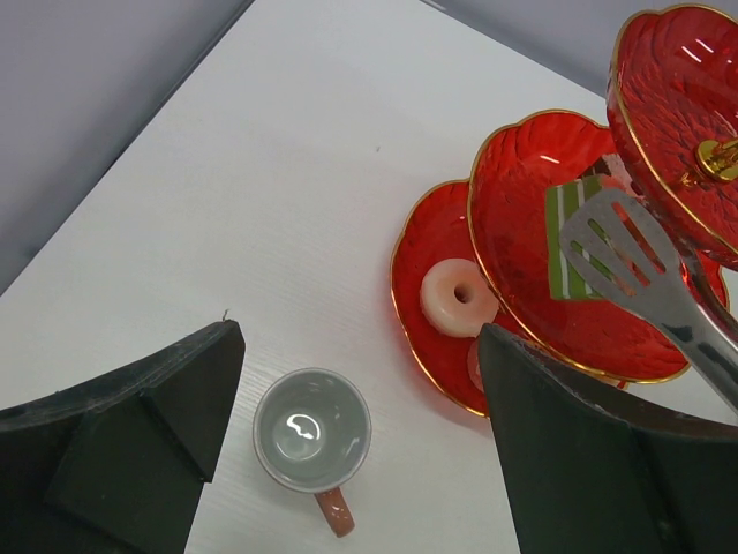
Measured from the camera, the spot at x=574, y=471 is 7.8 cm away.
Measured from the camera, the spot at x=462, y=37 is 55.0 cm away.
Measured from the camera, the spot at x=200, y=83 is 43.6 cm away.
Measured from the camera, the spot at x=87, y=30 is 35.4 cm away.
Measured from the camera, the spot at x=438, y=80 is 51.3 cm away.
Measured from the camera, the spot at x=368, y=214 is 42.6 cm away.
